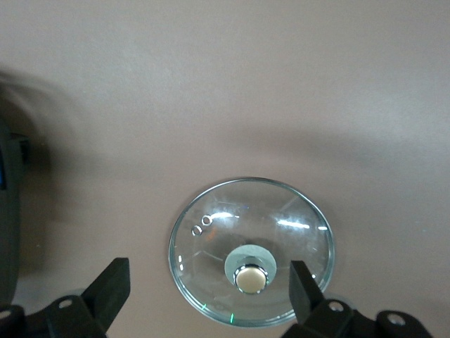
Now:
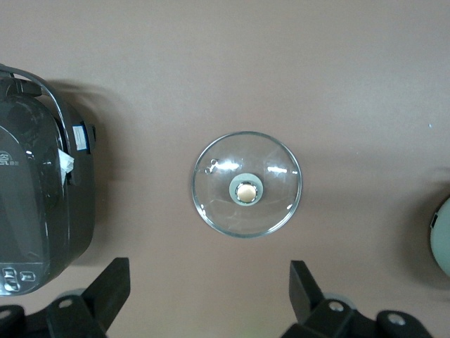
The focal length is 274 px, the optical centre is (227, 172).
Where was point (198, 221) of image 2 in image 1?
[177, 294]
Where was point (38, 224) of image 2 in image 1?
out of view
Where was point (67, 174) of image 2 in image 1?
out of view
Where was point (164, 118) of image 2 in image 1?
[139, 141]
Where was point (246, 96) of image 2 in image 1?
[269, 124]
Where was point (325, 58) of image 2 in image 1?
[404, 82]
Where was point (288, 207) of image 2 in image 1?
hidden
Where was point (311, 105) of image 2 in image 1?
[367, 152]
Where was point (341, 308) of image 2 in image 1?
on the gripper
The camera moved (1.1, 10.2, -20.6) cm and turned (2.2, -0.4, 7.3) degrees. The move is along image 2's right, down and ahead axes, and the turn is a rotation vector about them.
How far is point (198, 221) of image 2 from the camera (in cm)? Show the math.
In image 1: (177, 294)
Lens distortion: small
Without the rotation = (177, 294) rotated by (-2.2, 0.4, -7.3) degrees = (195, 312)
Disparity in y = 312 − 221 = 91 px
Pixels from centre = 312 − 172 = 140 px
Depth = (focal length × move down − pixels from centre × move ahead) ÷ disparity = (274 × 10.2 − 140 × (-20.6)) ÷ 91 = (2794.8 − (-2884)) ÷ 91 = 5678.8 ÷ 91 = 62.4 cm
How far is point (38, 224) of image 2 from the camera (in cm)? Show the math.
In image 1: out of view, so can't triangulate
Estimated depth ≈ 42.8 cm
